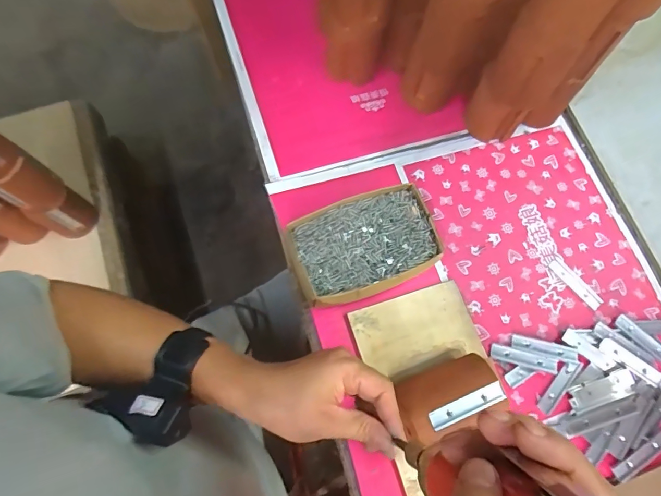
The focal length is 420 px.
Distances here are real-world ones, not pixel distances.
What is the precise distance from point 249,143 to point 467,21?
89.5 cm

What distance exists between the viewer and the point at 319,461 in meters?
1.03

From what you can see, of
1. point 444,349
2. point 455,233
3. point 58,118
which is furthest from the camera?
point 58,118

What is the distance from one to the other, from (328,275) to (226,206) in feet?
2.86

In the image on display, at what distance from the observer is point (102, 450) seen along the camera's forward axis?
0.987 ft

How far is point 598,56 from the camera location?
0.47 meters

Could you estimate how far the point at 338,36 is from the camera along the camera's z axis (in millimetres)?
561

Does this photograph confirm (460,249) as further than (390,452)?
Yes

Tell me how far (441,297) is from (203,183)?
978 mm

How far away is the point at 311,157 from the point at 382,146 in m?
0.10

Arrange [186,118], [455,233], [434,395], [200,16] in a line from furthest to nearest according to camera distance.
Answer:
1. [186,118]
2. [200,16]
3. [455,233]
4. [434,395]

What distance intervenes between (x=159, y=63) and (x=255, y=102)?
44.07 inches

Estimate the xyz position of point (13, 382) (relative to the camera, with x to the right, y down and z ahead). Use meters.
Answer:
(-0.228, 0.098, 0.324)

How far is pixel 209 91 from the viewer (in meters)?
1.53

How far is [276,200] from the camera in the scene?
1.850 feet

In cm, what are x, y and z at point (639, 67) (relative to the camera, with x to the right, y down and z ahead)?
(48.9, -28.5, 61.3)

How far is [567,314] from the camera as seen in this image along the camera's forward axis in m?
0.51

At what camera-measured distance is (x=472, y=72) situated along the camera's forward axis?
54.6 centimetres

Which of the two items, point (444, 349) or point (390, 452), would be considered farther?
point (444, 349)

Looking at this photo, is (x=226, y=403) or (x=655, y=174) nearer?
(x=226, y=403)

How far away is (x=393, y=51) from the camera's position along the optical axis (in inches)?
23.11

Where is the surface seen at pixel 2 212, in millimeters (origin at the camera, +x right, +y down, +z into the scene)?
(-524, -58, 718)

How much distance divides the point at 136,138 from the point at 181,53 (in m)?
0.40
